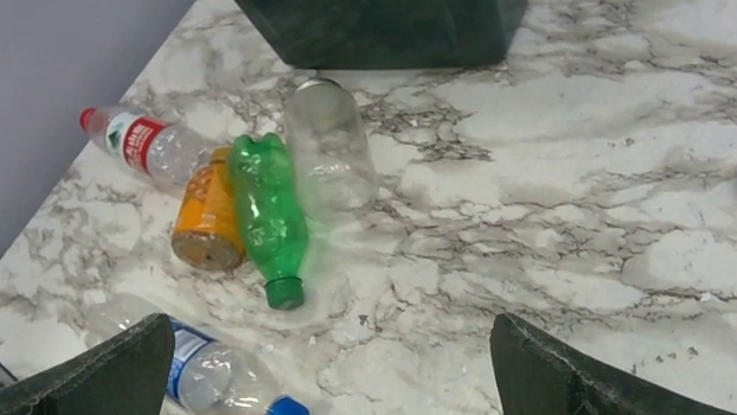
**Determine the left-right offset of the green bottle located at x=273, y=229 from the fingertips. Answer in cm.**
That's 5.7 cm left.

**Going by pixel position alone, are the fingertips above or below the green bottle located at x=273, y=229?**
In the camera image, the fingertips are below the green bottle located at x=273, y=229.

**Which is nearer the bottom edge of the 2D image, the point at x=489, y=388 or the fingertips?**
The point at x=489, y=388 is closer to the bottom edge than the fingertips.

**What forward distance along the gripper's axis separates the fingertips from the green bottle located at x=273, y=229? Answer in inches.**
About 9.0 in, forward only.

